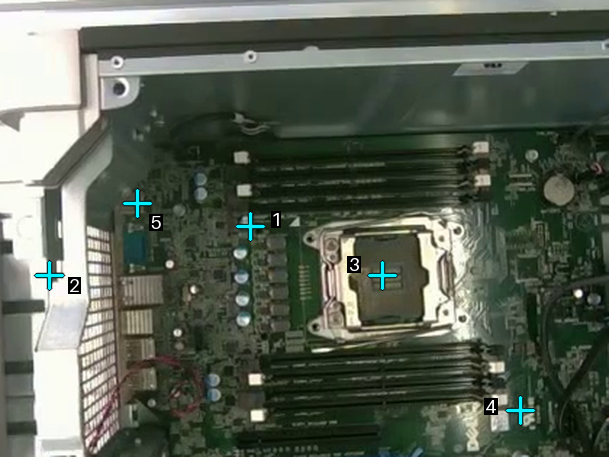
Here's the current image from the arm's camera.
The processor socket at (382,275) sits 361 millimeters from the camera.
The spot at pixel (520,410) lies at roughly 362 millimeters from the camera.
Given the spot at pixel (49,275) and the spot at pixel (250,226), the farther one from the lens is the spot at pixel (250,226).
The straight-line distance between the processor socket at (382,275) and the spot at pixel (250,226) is 88 millimeters.
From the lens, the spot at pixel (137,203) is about 336 millimeters away.
